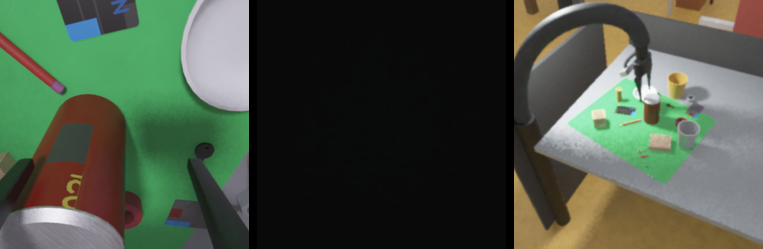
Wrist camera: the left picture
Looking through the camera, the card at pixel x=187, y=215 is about 11.4 inches away.
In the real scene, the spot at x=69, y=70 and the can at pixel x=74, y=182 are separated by 4.2 inches, point to point.
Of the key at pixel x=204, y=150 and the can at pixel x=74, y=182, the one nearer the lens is the can.
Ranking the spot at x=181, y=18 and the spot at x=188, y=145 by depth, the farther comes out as the spot at x=188, y=145.
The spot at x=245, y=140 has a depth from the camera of 8.7 inches.
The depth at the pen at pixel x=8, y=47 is 6.6 inches.
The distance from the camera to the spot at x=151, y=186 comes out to 10.3 inches.
